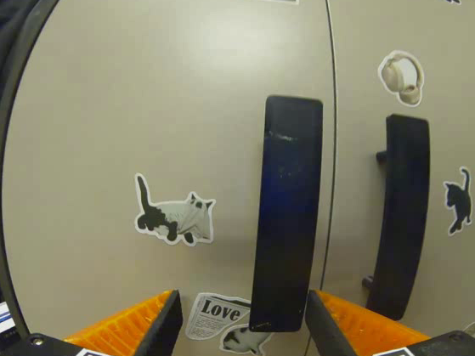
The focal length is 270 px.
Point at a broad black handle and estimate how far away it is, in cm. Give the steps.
Location: (295, 113)
Endpoints: (259, 213), (316, 217)
Size in pixels = √((316 - 259)² + (217 - 213)²) = 57 px
Real size ≈ 2.7 cm
Depth = focal length × real size / size in pixels = 270 × 2.7 / 57 = 12.8 cm
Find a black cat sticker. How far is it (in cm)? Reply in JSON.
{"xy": [178, 221], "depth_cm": 16.7}
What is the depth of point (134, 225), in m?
0.166
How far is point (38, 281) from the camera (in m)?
0.161
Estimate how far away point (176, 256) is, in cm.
16.6
